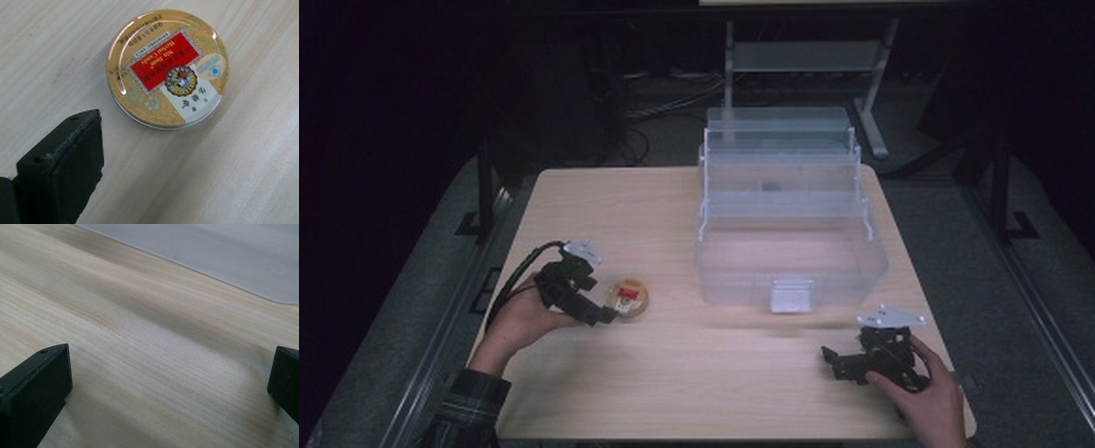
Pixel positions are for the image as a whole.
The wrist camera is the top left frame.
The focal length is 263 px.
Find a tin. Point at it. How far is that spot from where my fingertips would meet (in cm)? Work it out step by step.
Where the fingertips would meet: at (204, 122), depth ≈ 11.2 cm
Tin: at (167, 69), depth ≈ 14.8 cm
Ahead = object depth − fingertip depth = 14.8 − 11.2 = 3.6 cm
Right of the fingertips ≈ -1.7 cm
Down from the fingertips ≈ -2.8 cm
Total distance = √(ahead² + right² + down²) = √(3.6² + (-1.7)² + (-2.8)²) = 4.9 cm
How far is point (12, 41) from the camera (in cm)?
16.8
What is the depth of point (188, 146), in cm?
16.4
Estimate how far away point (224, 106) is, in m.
0.171
